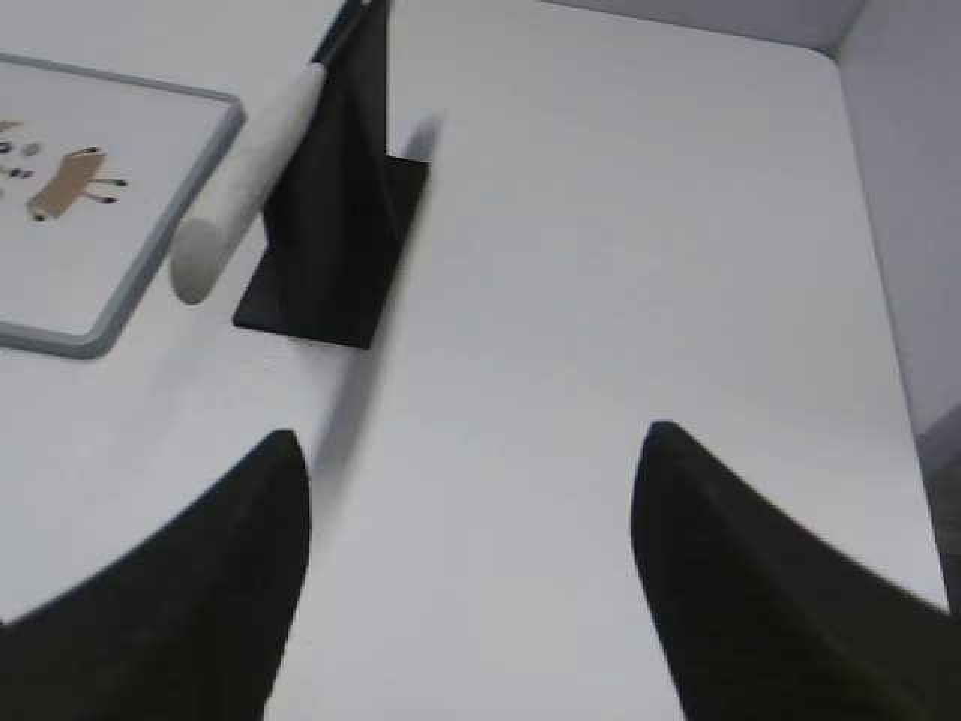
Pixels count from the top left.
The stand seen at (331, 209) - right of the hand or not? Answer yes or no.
no
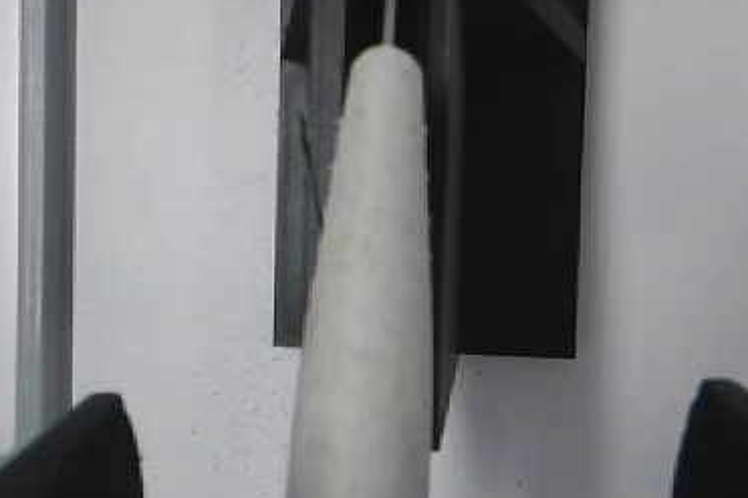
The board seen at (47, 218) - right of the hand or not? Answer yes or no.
no
